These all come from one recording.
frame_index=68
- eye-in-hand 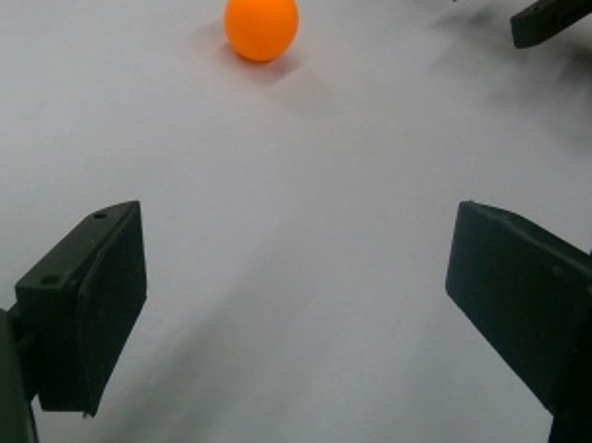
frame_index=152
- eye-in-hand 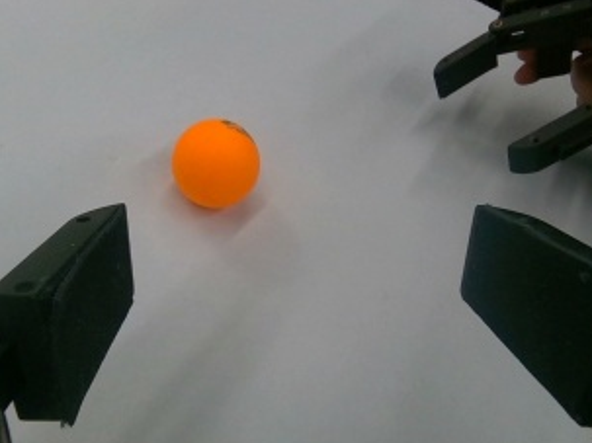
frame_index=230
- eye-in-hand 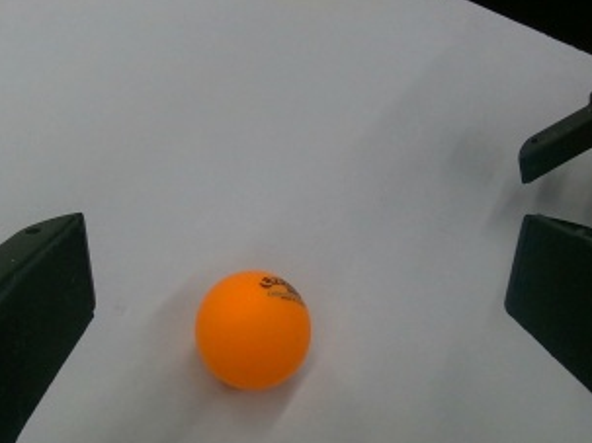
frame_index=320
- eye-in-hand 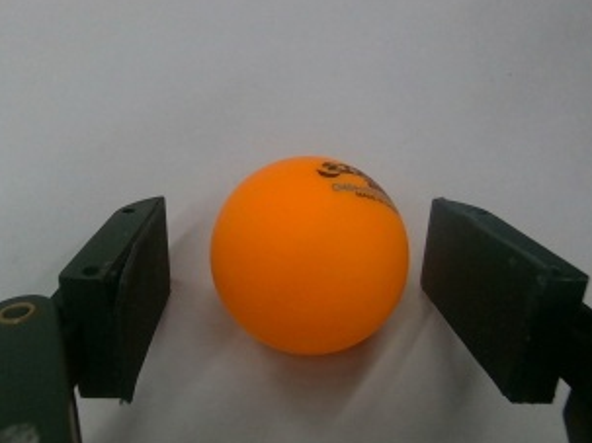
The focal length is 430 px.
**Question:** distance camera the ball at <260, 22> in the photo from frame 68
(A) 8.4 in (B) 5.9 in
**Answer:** A

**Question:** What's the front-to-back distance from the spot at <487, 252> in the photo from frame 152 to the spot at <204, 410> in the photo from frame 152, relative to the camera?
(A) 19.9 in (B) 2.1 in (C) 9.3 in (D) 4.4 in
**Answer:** B

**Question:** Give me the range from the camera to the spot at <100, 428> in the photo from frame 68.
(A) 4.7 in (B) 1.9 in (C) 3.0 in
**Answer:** A

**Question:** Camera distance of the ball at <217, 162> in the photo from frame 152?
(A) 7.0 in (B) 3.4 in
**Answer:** A

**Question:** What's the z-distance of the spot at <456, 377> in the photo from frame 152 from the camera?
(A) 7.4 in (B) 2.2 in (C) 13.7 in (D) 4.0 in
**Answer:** A

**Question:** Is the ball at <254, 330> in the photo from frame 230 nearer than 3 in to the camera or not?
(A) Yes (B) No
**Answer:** B

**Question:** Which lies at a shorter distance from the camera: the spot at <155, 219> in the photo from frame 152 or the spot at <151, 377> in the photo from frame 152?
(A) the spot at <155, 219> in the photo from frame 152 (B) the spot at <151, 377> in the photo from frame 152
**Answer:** B

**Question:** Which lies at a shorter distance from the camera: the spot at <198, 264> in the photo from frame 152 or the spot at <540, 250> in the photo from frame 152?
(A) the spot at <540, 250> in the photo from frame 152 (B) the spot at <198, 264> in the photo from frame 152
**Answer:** A

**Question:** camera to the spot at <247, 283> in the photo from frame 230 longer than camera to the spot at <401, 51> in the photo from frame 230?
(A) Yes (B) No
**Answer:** B

